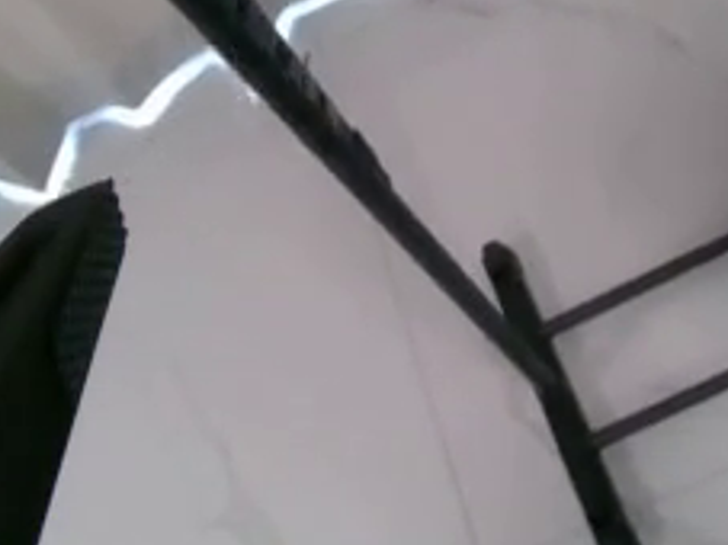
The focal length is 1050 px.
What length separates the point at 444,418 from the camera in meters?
1.19

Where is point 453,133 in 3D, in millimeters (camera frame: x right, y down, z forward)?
(120, -182, 1354)

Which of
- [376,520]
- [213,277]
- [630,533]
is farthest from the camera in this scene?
[213,277]

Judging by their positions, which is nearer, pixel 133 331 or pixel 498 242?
pixel 498 242

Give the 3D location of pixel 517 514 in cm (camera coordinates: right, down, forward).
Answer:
(16.6, 25.7, 110.6)

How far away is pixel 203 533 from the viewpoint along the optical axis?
125.6 cm

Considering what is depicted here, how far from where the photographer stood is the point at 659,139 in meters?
1.22

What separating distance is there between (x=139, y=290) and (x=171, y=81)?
0.34 meters

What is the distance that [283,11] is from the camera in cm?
154.4

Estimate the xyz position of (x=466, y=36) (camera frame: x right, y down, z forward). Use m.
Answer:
(0.143, -0.322, 1.409)

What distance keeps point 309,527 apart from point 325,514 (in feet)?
0.08

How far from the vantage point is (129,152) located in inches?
62.25

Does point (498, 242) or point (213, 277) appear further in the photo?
point (213, 277)

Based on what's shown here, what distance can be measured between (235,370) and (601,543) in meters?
0.52

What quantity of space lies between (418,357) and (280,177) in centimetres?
35.6

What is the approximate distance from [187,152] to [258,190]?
151mm

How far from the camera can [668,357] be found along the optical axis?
1108mm

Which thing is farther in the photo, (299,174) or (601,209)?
(299,174)

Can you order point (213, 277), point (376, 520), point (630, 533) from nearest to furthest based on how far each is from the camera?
point (630, 533), point (376, 520), point (213, 277)

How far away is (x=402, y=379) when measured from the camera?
4.045 feet

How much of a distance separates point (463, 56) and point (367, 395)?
483mm

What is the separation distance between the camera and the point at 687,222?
1.16 meters

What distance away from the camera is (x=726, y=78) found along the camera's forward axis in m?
1.22
